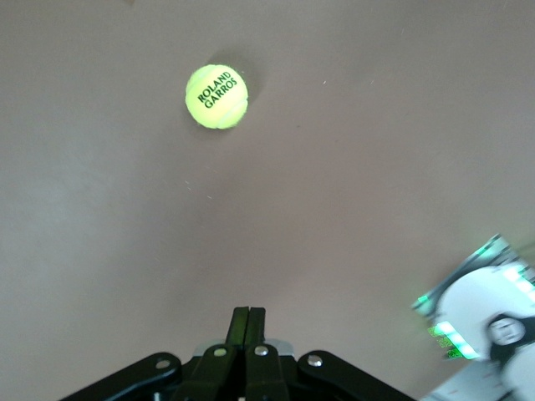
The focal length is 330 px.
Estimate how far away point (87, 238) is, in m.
0.442
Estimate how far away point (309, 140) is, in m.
0.430
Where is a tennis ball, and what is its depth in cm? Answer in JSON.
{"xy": [216, 91], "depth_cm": 33.1}
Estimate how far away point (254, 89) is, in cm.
39.2
